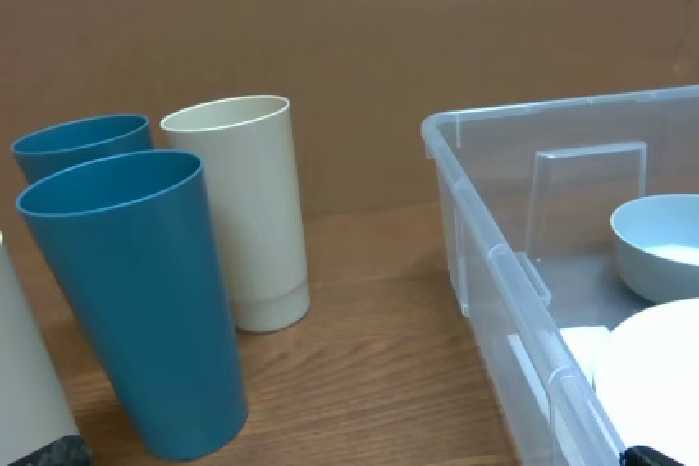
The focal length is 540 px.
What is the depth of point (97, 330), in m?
0.267
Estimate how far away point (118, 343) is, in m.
0.270
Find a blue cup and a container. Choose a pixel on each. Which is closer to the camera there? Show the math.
Blue cup: at (115, 214), depth ≈ 23.1 cm
Container: at (545, 161), depth ≈ 43.6 cm
Comparison: 23.1 < 43.6
Answer: blue cup
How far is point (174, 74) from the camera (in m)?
0.538
